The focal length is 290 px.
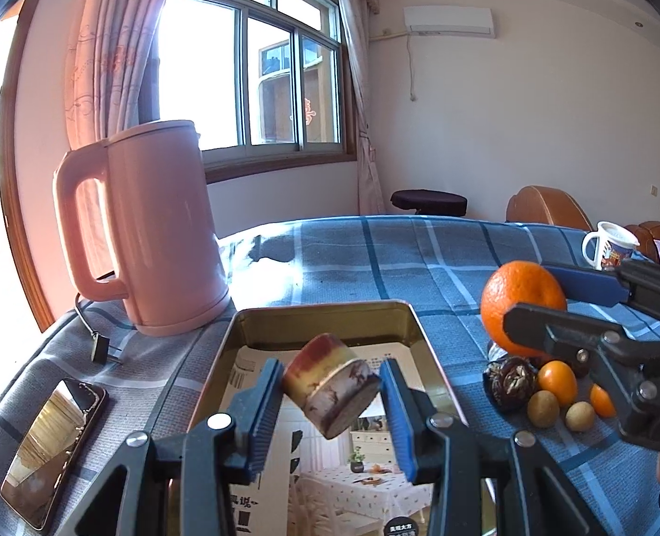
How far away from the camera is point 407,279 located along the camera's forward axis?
0.364 m

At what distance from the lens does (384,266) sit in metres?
0.385

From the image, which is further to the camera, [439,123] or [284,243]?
[439,123]

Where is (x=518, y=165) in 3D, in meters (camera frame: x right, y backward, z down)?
(1.585, -1.934, -0.912)

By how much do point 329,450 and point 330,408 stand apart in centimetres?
8.9

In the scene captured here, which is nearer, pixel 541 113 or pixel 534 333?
pixel 534 333

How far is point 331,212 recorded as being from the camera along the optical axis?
6.951 feet

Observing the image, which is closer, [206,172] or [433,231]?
[433,231]

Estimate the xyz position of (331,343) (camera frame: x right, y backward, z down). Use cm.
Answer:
(0.1, -10.9, 2.9)

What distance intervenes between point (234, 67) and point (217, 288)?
140.1 cm

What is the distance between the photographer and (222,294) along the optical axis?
32.4 centimetres

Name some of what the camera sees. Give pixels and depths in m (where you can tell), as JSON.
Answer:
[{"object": "pink kettle", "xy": [161, 235], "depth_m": 0.256}, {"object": "open metal tray", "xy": [320, 308], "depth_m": 0.237}, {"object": "mug", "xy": [610, 250]}, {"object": "phone", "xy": [53, 447]}, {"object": "short cylindrical chunk", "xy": [325, 386], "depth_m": 0.096}]

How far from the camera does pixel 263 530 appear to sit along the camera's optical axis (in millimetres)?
100

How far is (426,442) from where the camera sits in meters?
0.067

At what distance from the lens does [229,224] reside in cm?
126.3

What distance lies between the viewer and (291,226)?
1.419 ft

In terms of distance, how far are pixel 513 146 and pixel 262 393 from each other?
2.628 m

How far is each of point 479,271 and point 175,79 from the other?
4.266ft
